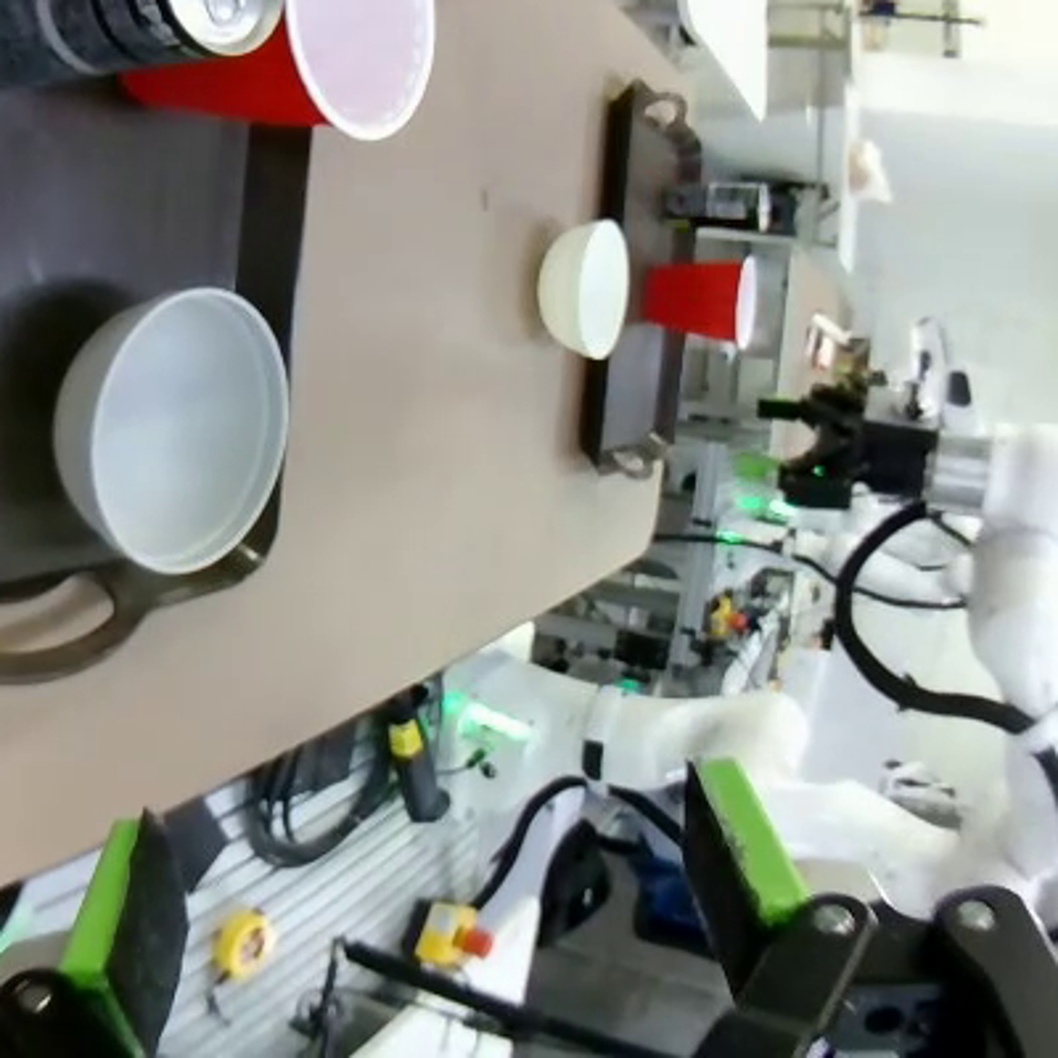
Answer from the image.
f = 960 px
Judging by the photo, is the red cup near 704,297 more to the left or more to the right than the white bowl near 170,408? right
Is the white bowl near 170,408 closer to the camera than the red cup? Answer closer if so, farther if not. closer
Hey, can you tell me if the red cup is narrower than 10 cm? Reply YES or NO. YES
